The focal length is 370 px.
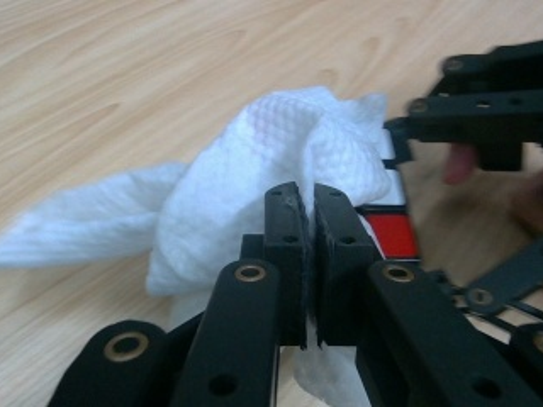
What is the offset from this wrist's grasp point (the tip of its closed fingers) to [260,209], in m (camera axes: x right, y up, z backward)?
(-0.013, 0.005, -0.009)

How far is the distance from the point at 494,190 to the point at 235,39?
18.0 cm

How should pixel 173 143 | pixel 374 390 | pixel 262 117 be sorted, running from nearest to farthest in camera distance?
pixel 374 390
pixel 262 117
pixel 173 143

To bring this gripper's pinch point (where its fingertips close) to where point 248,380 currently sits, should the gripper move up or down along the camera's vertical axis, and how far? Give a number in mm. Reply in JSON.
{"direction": "down", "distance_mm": 17}

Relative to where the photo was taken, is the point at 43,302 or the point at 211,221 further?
the point at 43,302

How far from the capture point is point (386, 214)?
0.367 ft

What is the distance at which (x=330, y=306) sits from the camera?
0.079 metres

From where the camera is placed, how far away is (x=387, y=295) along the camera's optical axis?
2.59 inches

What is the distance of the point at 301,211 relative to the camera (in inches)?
3.80

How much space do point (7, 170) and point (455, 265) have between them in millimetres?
222

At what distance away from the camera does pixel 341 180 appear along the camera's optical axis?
115mm

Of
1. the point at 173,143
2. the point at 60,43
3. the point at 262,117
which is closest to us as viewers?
the point at 262,117

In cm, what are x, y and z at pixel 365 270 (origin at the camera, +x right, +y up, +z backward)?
(2.0, -1.4, -7.7)

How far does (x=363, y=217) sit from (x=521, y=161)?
94mm

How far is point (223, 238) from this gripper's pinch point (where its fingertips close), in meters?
0.026

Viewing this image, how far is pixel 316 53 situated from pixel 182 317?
0.184 m

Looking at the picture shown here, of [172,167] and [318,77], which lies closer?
[172,167]

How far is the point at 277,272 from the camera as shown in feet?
0.237

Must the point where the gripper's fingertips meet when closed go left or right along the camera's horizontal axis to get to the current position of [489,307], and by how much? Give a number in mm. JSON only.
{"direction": "right", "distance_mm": 55}

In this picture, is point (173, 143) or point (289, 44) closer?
point (173, 143)

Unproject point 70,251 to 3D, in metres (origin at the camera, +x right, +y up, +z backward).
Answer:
(-0.086, -0.021, -0.155)

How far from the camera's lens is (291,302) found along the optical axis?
3.17 inches

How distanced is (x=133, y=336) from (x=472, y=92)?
0.540 ft

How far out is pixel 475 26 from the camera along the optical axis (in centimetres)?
27.3

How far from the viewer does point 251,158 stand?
0.129 metres

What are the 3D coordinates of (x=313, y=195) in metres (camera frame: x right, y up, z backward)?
(0.011, 0.002, -0.102)

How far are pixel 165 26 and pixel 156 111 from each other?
73mm
